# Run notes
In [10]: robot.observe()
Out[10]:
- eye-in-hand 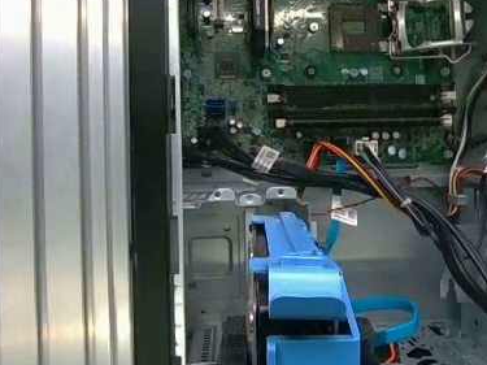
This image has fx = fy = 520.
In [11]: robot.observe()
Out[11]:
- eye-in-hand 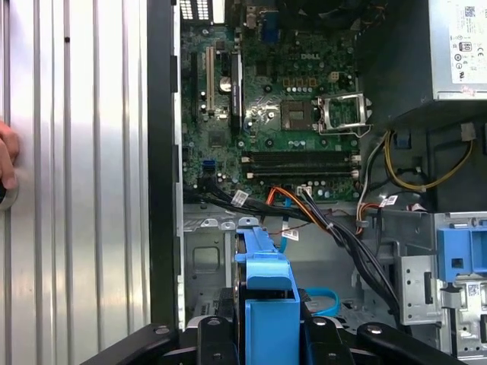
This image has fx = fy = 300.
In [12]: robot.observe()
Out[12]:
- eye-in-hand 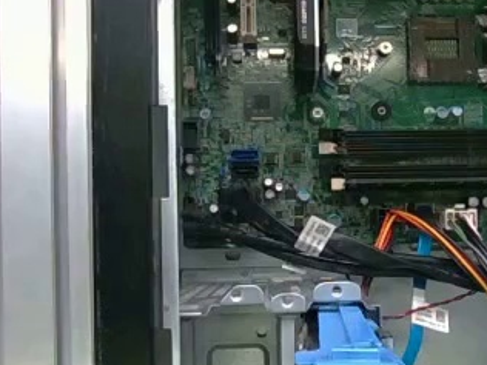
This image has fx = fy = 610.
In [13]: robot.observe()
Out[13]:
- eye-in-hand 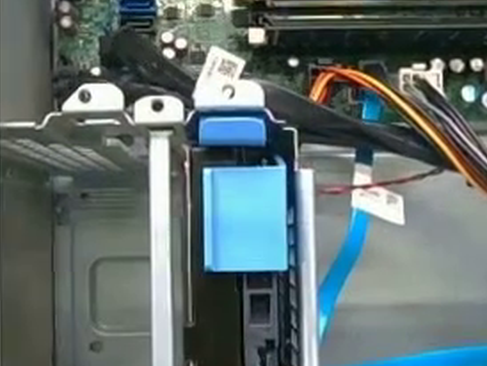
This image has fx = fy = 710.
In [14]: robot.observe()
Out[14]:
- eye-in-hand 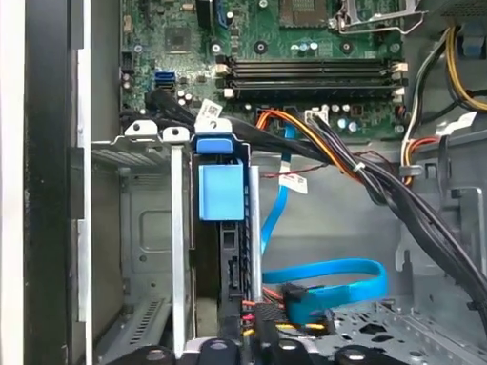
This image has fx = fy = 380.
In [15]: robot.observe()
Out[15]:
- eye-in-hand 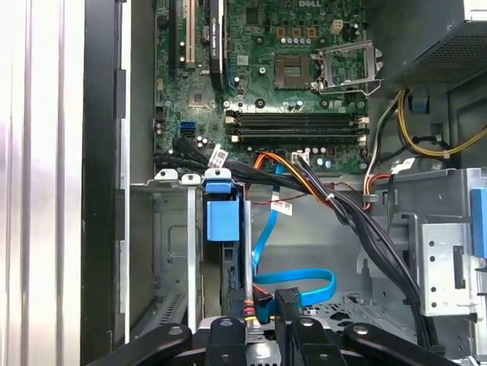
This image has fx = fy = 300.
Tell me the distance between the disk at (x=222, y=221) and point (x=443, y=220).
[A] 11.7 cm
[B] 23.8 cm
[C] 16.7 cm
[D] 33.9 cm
[C] 16.7 cm
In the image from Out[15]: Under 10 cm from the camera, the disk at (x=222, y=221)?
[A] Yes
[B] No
[B] No
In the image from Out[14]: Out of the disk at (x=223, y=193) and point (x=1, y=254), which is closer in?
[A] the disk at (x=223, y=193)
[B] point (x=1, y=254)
[A] the disk at (x=223, y=193)
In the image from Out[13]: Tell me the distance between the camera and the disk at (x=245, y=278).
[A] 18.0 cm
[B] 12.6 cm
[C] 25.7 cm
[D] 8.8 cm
[A] 18.0 cm
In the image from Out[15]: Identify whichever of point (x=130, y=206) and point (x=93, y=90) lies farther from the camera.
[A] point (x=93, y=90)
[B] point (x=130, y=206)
[B] point (x=130, y=206)
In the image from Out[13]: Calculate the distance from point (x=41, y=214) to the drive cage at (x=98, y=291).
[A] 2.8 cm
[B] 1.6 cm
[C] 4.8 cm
[C] 4.8 cm
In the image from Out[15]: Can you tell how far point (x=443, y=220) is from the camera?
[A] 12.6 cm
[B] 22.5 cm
[B] 22.5 cm
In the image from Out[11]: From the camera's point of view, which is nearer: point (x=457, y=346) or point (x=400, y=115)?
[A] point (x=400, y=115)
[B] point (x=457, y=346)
[B] point (x=457, y=346)
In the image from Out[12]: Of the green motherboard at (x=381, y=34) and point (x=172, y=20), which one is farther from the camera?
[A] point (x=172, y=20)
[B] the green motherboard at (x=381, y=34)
[B] the green motherboard at (x=381, y=34)
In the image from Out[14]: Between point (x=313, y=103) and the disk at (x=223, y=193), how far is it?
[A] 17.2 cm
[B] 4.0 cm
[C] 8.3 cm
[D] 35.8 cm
[A] 17.2 cm
